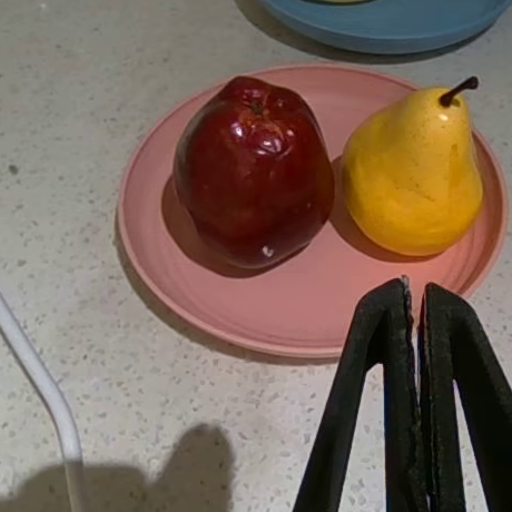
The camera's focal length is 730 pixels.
I'm about to grab the yellow pear. How wide is it in centimeters?
6.4
